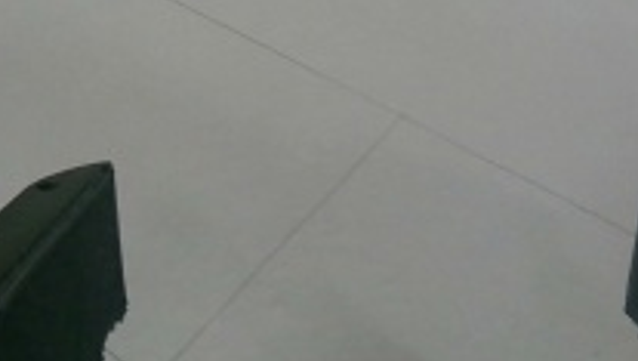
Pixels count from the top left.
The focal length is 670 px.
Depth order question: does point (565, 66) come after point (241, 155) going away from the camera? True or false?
True
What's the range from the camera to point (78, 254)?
Measured from the camera, point (78, 254) is 83 mm away.
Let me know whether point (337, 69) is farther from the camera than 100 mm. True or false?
True
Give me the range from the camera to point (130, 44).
The image puts point (130, 44) at a depth of 191 mm.
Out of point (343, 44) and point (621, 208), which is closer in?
Checking point (343, 44) against point (621, 208), the one with less depth is point (621, 208).
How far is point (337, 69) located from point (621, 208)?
In the real scene, point (337, 69) and point (621, 208) are separated by 82 mm, point to point.
